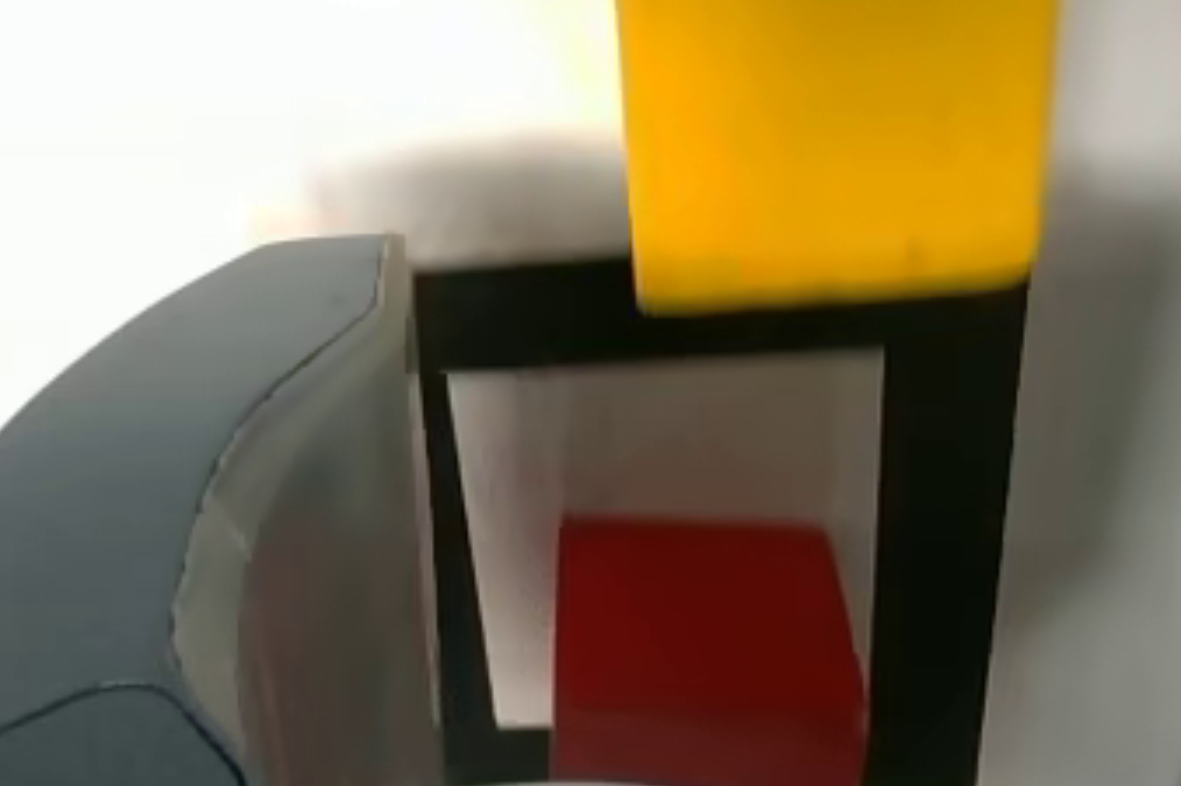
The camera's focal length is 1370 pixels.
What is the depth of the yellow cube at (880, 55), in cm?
12.4
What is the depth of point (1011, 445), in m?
0.193
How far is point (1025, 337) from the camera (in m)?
0.184
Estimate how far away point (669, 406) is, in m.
0.197
